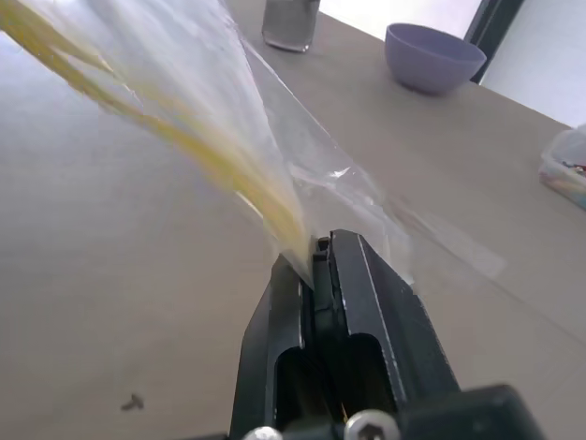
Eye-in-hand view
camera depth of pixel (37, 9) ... 85mm.
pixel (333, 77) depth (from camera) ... 476mm.
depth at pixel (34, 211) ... 224mm.
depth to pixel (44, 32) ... 88mm.
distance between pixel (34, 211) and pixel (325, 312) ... 229mm.
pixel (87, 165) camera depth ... 264mm.
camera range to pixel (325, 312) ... 69mm.
